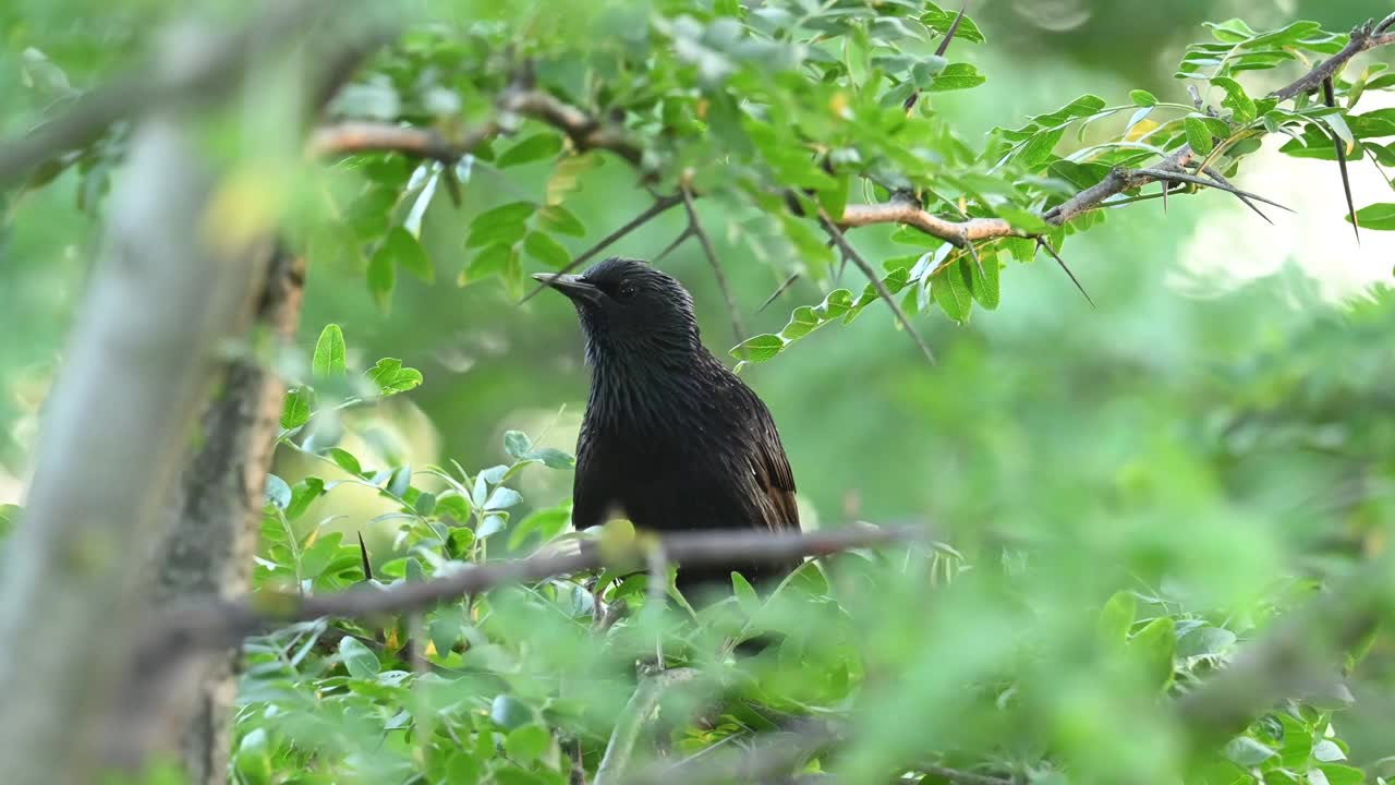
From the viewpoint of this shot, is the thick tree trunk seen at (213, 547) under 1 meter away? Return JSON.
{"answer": true}
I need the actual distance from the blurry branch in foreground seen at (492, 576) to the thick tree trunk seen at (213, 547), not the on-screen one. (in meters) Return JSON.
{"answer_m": 0.126}
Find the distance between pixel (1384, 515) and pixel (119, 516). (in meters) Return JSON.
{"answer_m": 0.418}
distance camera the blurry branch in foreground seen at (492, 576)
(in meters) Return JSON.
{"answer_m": 0.724}
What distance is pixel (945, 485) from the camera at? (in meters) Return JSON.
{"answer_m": 0.681}
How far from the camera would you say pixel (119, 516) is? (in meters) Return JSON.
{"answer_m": 0.683}
